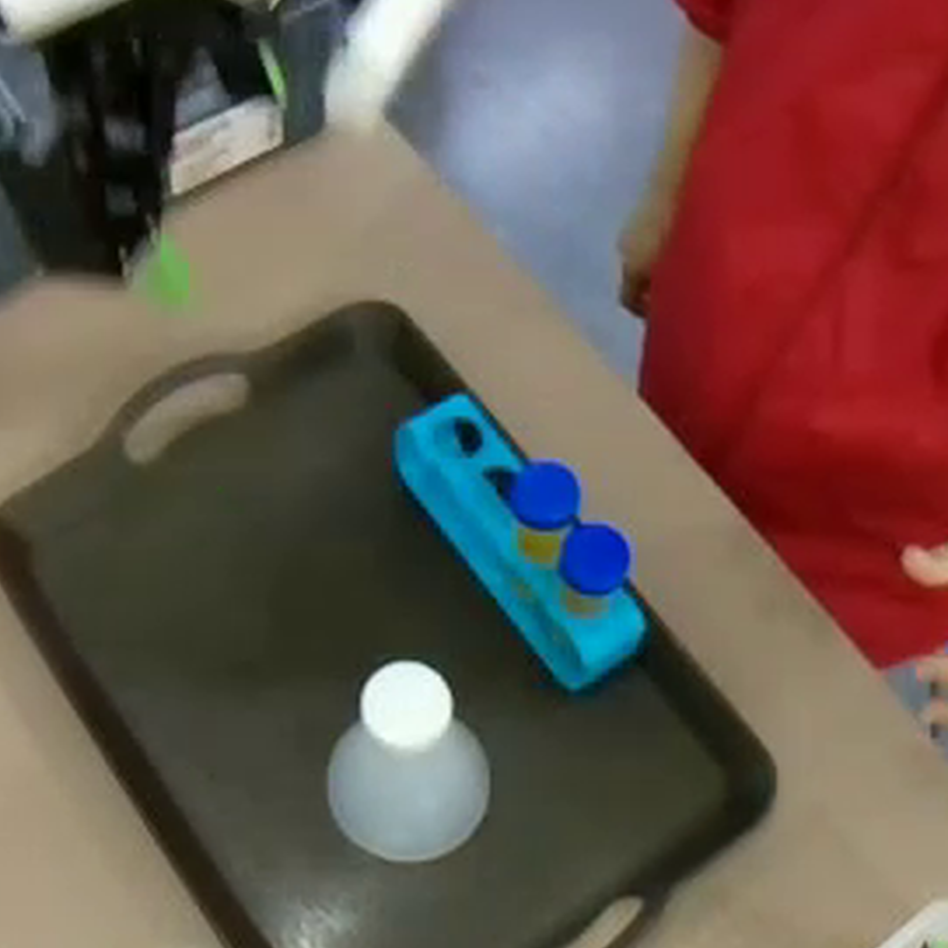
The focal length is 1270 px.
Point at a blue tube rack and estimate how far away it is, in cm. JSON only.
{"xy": [456, 456], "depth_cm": 67.2}
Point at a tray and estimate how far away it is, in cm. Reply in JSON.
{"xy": [229, 561], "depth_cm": 70.1}
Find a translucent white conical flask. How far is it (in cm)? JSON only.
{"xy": [407, 774], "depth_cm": 56.4}
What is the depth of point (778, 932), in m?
0.652
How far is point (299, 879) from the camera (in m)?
0.637
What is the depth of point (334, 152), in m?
0.829
